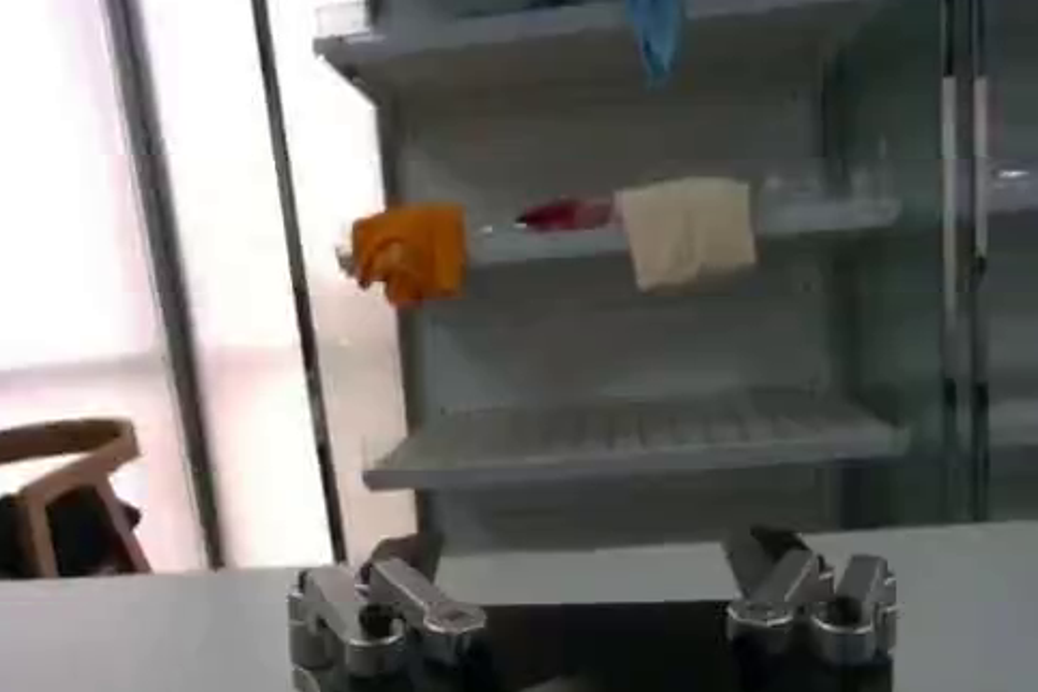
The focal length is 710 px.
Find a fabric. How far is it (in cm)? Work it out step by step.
Location: (686, 218)
Edge pixels: (628, 242), (751, 220)
Size in pixels = sqrt((751 - 628)^2 + (242 - 220)^2) = 125 px
Real size ≈ 19.2 cm
Depth = focal length * real size / size in pixels = 710 * 19.2 / 125 = 109.1 cm
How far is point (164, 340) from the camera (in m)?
1.853
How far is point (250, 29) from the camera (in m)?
1.706
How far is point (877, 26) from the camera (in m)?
1.151
